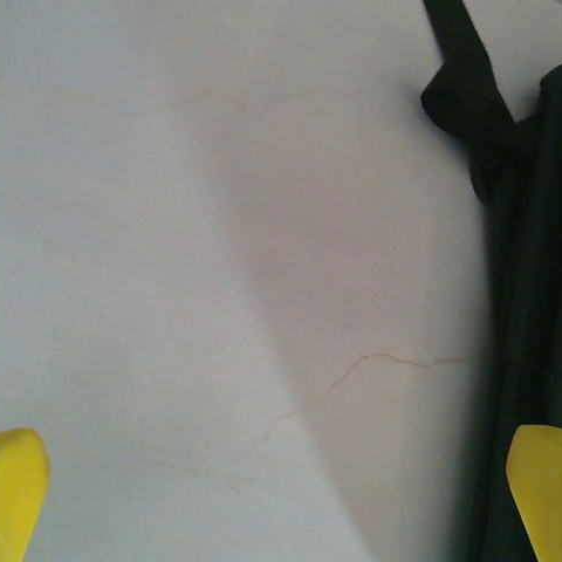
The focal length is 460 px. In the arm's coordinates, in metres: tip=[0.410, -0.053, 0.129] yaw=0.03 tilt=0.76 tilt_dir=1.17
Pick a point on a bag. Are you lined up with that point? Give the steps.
Bag: pixel (555, 175)
Going straight down, the gripper lands at: (178, 419)
Error right in the image ≈ 0.195 m
Error up in the image ≈ 0.125 m
Image right, in the arm's axes = (cos(yaw), sin(yaw)) = (cos(0.03), sin(0.03)) = (1.000, 0.030)
Image up, in the arm's axes = (-sin(yaw), cos(yaw)) = (-0.030, 1.000)
Move = error right × image right + error up × image up = 0.195 × (1.000, 0.030) + 0.125 × (-0.030, 1.000) = (0.191, 0.131) m
New position = tip + move = (0.410, -0.053) + (0.191, 0.131) = (0.601, 0.078) m
Length of the move = √(0.191² + 0.131²) = 0.232 m
Lined up (within 0.02 m)? 0.232 ≥ 0.02, so no
